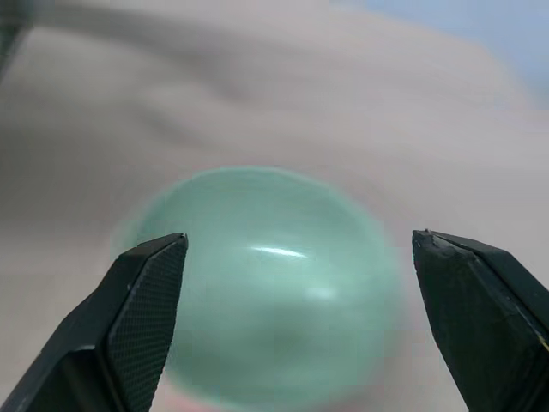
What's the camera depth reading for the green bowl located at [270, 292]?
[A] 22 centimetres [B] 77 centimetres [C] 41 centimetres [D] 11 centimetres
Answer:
A
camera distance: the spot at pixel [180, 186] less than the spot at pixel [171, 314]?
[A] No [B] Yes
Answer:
A
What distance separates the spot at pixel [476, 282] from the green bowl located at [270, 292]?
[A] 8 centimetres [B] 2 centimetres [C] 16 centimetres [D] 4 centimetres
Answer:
C
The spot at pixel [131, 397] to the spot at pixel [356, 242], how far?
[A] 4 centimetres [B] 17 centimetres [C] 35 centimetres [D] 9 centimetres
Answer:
B
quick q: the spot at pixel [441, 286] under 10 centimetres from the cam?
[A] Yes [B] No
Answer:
A
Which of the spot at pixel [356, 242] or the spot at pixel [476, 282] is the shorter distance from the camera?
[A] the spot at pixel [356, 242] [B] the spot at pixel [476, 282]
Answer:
B
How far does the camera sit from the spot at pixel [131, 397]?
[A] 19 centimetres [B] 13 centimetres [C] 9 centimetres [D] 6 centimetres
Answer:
D
